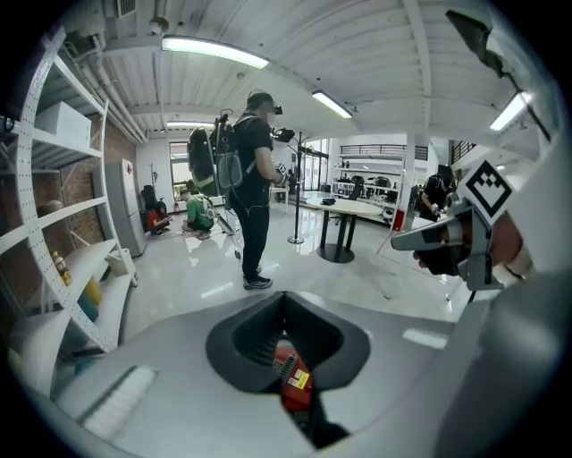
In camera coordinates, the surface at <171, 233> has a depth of 229.1 centimetres.
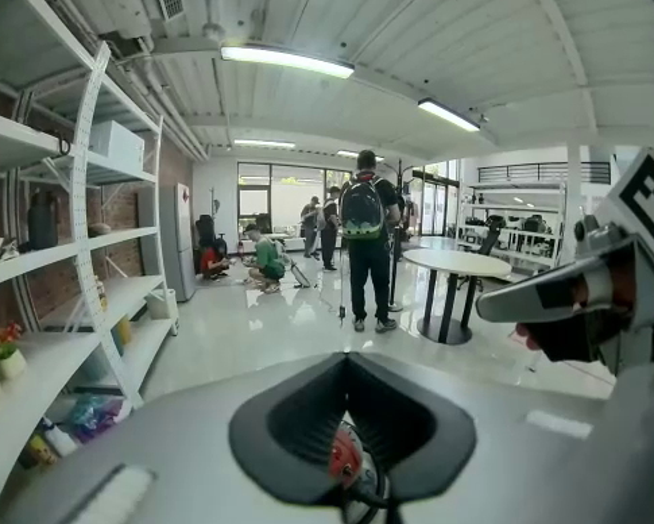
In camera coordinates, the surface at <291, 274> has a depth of 354.5 centimetres.
